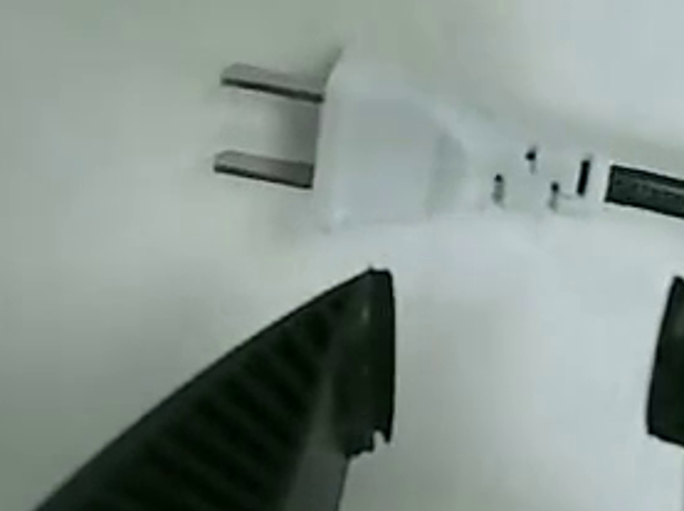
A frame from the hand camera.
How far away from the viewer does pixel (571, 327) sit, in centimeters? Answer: 16 centimetres
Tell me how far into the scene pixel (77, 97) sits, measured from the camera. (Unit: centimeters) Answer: 16 centimetres
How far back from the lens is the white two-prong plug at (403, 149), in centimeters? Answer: 15 centimetres
